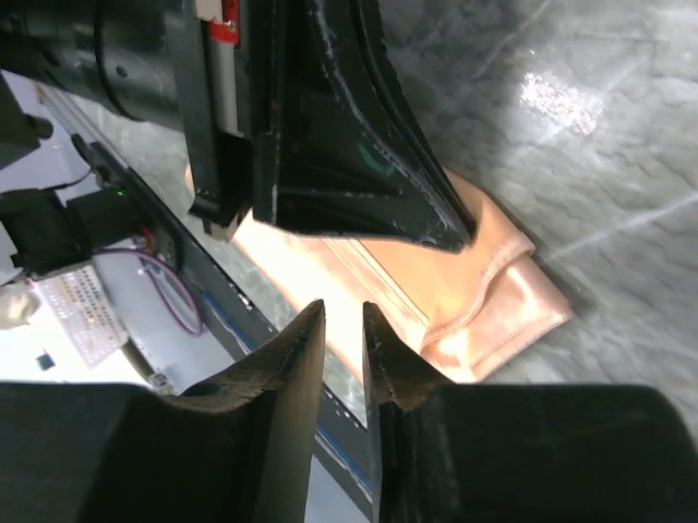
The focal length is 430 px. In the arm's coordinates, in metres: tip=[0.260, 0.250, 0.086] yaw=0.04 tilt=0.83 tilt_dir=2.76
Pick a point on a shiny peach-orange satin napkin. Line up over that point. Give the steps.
Shiny peach-orange satin napkin: pixel (471, 307)
Spot straight below the gripper: (436, 253)
Error right in the picture ≈ 0.017 m
Error up in the picture ≈ -0.022 m
Picture right, in the arm's axes = (cos(yaw), sin(yaw)) = (cos(0.04), sin(0.04)) = (0.999, 0.040)
Picture up, in the arm's axes = (-sin(yaw), cos(yaw)) = (-0.040, 0.999)
Move = error right × picture right + error up × picture up = 0.017 × (0.999, 0.040) + (-0.022) × (-0.040, 0.999) = (0.018, -0.021) m
New position = tip + move = (0.260, 0.250) + (0.018, -0.021) = (0.278, 0.229) m
Length of the move = √(0.018² + (-0.021)²) = 0.028 m
Lined up already (within 0.02 m)? 0.028 ≥ 0.02, so no
